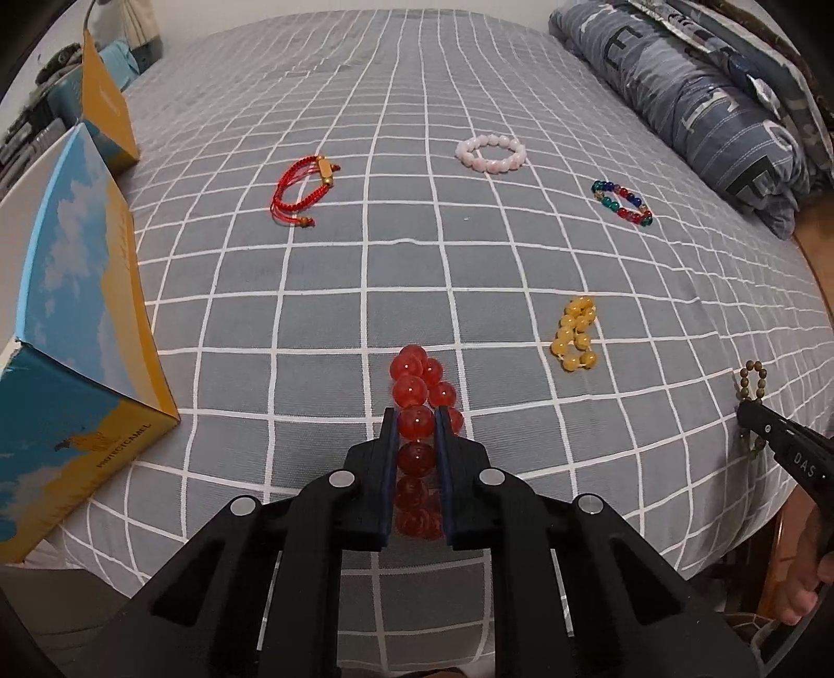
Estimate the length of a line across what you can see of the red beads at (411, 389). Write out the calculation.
Real span: about 1.6 cm
Edges: (391, 394), (426, 387)
Span in pixels = sqrt((426 - 391)^2 + (394 - 387)^2) = 36 px
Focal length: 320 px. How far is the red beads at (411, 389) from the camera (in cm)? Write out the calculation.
Distance = focal length * real span / span in pixels = 320 * 1.6 / 36 = 14.2 cm
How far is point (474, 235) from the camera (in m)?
0.205
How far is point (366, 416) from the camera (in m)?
0.151
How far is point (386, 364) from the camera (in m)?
0.163
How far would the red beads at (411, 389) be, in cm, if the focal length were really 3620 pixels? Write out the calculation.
Distance = focal length * real span / span in pixels = 3620 * 1.6 / 36 = 160.9 cm
